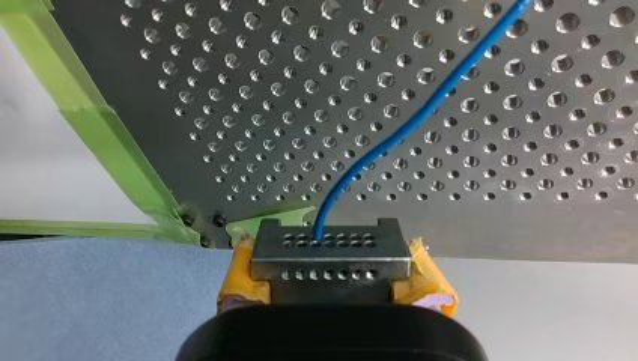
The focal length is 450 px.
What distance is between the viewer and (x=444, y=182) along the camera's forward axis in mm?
283

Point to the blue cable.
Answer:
[391, 136]

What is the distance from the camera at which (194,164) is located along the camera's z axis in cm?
32.3

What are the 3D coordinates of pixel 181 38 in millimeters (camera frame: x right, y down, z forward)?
(-75, -83, 243)

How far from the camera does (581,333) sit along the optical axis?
1.298 feet

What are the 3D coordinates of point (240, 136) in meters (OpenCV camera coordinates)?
(-0.052, -0.037, 0.290)

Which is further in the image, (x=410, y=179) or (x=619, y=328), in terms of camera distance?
(x=619, y=328)

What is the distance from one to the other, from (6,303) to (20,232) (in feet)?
0.397

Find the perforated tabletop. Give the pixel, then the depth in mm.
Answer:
(226,113), 278 mm

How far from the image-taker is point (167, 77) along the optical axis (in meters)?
0.266

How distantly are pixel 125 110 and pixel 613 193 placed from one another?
0.302 metres

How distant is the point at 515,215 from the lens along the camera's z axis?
292 millimetres

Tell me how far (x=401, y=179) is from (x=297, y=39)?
0.366 feet

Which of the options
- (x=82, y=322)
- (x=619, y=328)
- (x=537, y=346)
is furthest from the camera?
(x=82, y=322)

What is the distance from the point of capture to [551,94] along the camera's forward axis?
222mm

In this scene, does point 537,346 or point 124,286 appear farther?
point 124,286

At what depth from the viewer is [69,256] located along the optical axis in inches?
18.82

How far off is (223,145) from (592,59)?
211mm

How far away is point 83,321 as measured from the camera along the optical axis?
0.539m
